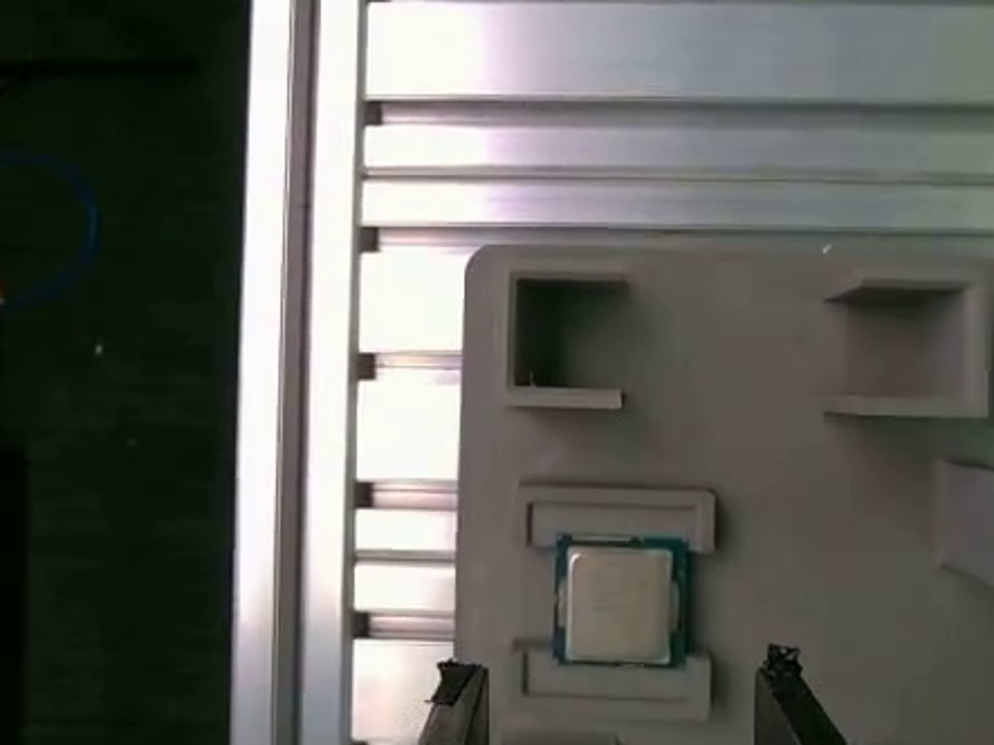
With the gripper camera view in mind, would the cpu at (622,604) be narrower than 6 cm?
Yes
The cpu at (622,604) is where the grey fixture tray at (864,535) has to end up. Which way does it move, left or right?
Left
